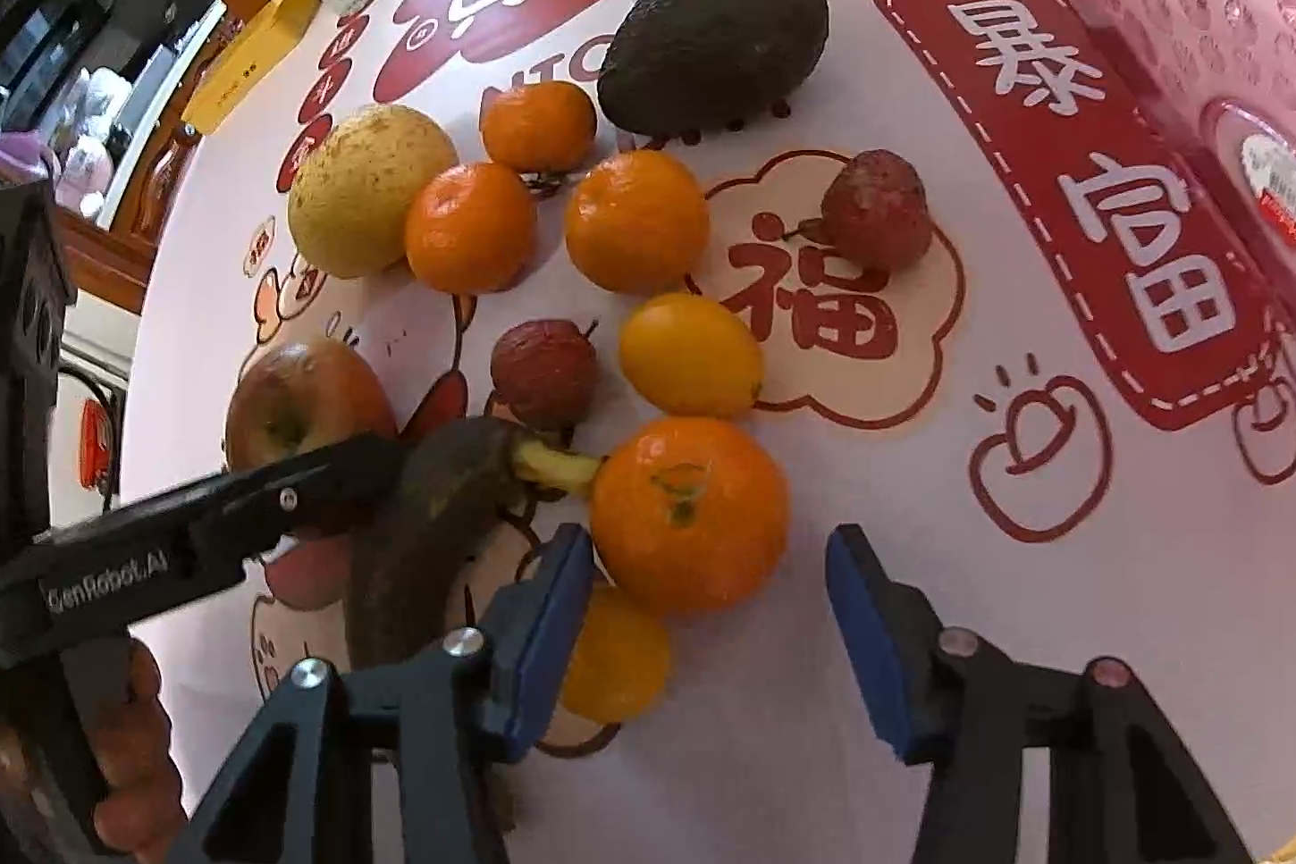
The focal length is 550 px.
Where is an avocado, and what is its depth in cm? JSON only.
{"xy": [729, 30], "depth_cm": 13.2}
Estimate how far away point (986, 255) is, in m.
0.139
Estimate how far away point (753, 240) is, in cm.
15.7
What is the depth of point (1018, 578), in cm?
11.7
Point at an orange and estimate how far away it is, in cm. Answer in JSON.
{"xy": [635, 223], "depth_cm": 13.2}
